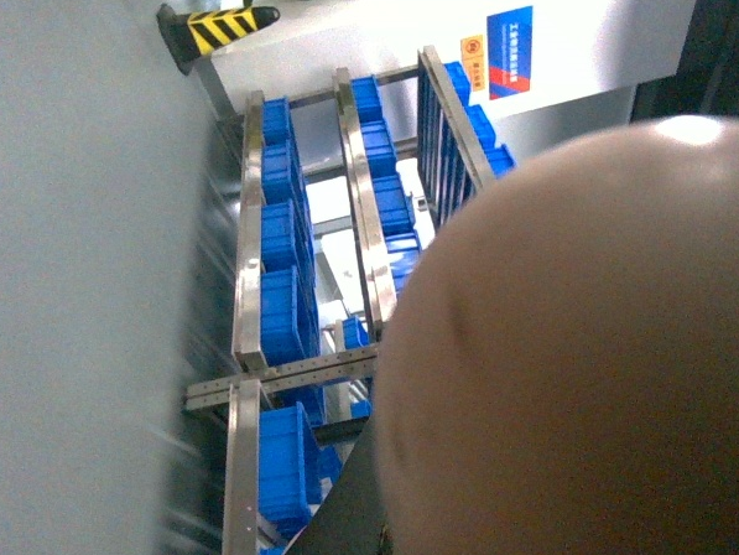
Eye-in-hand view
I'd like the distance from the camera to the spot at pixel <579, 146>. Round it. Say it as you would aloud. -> eight centimetres
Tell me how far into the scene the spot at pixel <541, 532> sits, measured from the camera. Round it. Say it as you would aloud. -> six centimetres
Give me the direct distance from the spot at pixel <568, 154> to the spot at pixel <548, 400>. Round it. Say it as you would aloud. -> four centimetres
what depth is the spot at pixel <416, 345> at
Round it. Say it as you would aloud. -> eight centimetres
